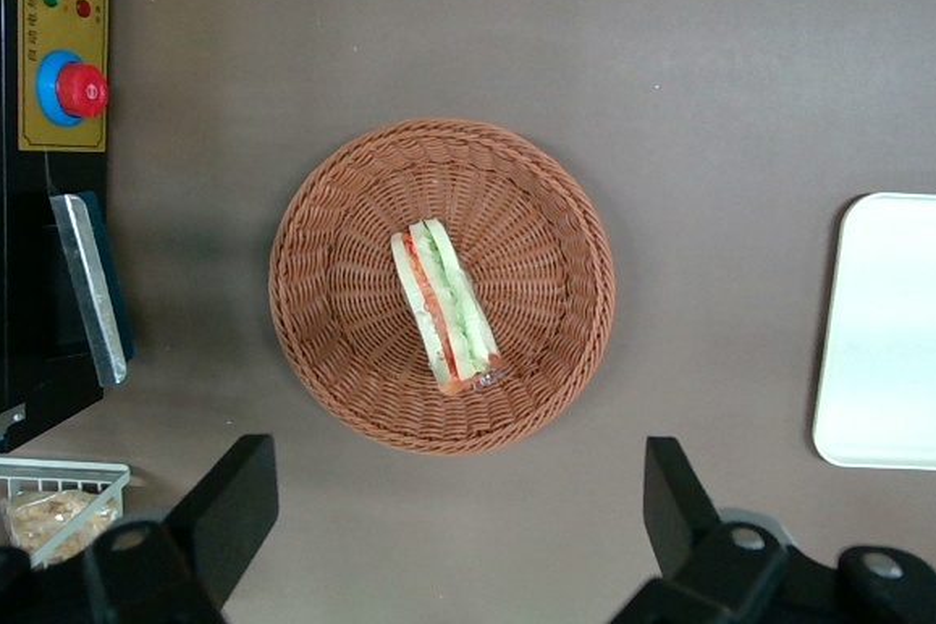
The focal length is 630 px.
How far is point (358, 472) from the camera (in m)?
0.618
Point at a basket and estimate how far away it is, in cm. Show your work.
Pixel: (340, 366)
Endpoints: (269, 286), (615, 286)
Size in the image = 615 - 269 = 346 px
Actual size ≈ 29.4 cm
Depth = focal length × actual size / size in the image = 630 × 29.4 / 346 = 53.5 cm
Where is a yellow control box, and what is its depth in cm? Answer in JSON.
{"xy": [62, 2], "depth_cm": 47.4}
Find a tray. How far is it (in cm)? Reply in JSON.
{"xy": [928, 332], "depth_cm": 58.2}
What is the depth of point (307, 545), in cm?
63.3
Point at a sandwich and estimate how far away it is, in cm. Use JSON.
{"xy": [442, 304], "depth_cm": 49.6}
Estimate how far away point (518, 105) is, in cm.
55.5
